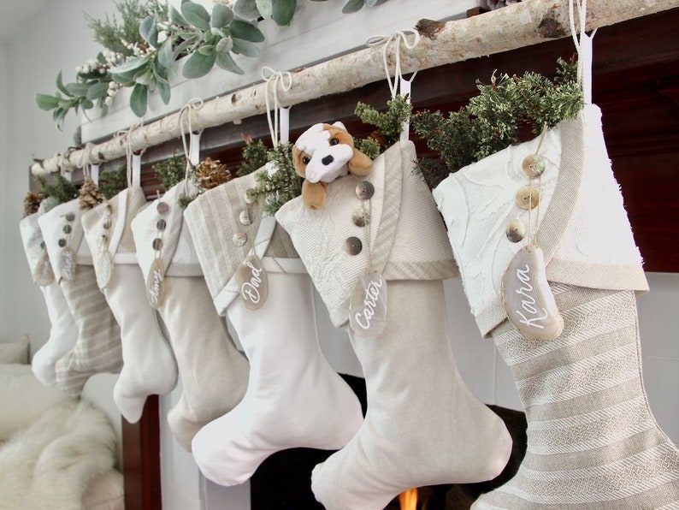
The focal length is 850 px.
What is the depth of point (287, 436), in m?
1.235
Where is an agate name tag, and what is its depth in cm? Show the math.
Position in the image: (530, 296)
Edges: (519, 250), (540, 339)
Size in the image = √((540 - 519)² + (339 - 250)²) = 91 px
True size ≈ 9.5 cm
Distance from the camera = focal length × true size / size in the image = 850 × 9.5 / 91 = 88.7 cm
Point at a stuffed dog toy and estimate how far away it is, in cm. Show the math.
Position in the image: (326, 160)
Edges: (302, 198), (345, 128)
Size in the image = √((345 - 302)² + (198 - 128)²) = 82 px
True size ≈ 10.2 cm
Distance from the camera = focal length × true size / size in the image = 850 × 10.2 / 82 = 105.7 cm
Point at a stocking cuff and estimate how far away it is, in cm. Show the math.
Position in the image: (557, 217)
Edges: (450, 241), (621, 195)
Size in the image = √((621 - 450)² + (241 - 195)²) = 177 px
True size ≈ 18.9 cm
Distance from the camera = focal length × true size / size in the image = 850 × 18.9 / 177 = 90.8 cm
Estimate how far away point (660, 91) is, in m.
0.950
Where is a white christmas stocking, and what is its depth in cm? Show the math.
Position in the image: (265, 339)
Edges: (234, 180), (286, 447)
Size in the image = √((286 - 234)² + (447 - 180)²) = 272 px
True size ≈ 39.7 cm
Distance from the camera = focal length × true size / size in the image = 850 × 39.7 / 272 = 124.1 cm
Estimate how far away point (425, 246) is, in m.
1.045
